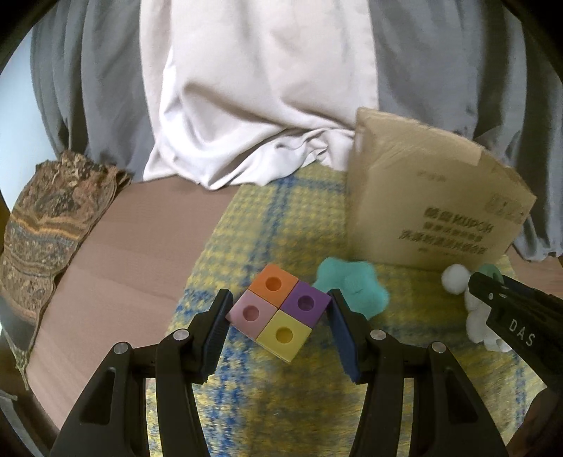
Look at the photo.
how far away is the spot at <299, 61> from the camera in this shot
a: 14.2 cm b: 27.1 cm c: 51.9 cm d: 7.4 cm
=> b
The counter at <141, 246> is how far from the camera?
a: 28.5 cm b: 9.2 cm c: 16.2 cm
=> a
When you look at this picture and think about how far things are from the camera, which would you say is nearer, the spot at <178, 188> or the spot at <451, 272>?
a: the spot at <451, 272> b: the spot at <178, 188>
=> a
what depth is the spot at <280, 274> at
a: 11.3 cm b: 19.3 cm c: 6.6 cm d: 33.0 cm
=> a
